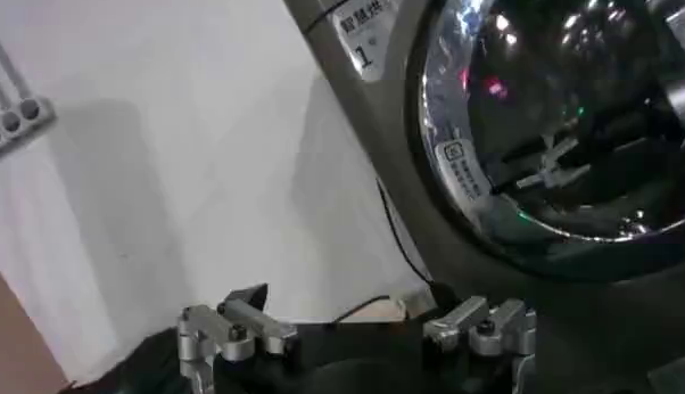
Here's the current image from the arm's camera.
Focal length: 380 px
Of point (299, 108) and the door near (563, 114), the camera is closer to the door near (563, 114).
